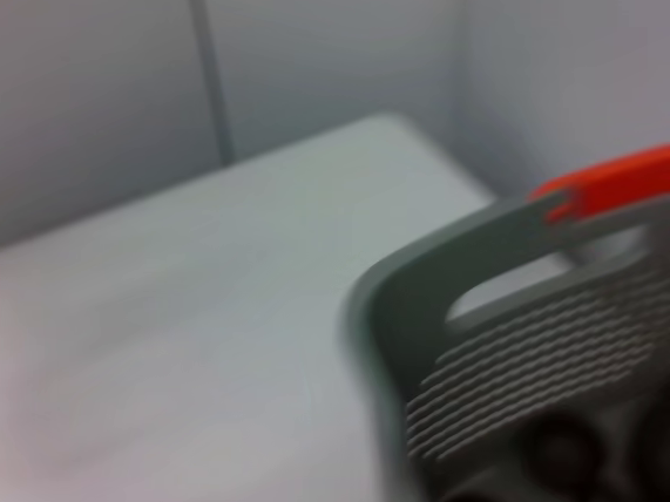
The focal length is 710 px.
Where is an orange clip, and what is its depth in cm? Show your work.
Position in the image: (611, 181)
Edges: (598, 163), (612, 209)
Size in the image = √((612 - 598)² + (209 - 163)²) = 48 px
Real size ≈ 2.4 cm
Depth = focal length × real size / size in the image = 710 × 2.4 / 48 = 35.5 cm
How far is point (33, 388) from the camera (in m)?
0.545
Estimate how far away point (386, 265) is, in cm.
31.2
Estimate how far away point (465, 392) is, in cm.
39.9
